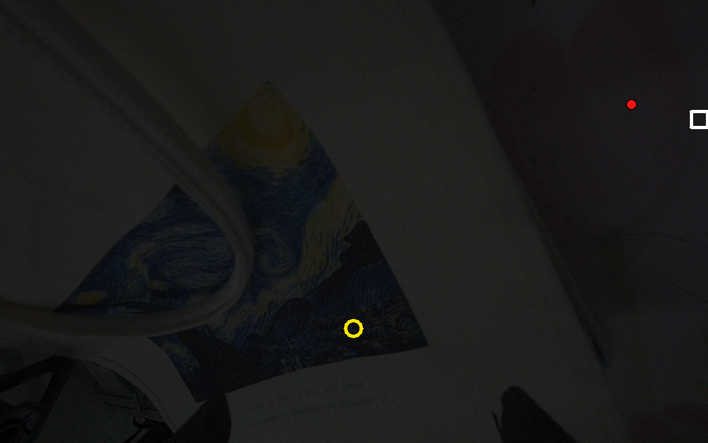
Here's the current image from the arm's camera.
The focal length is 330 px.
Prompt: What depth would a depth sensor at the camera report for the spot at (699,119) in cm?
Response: about 12.7 cm

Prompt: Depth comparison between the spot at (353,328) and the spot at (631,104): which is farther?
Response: the spot at (353,328)

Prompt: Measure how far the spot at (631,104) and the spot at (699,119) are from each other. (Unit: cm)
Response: about 2.4 cm

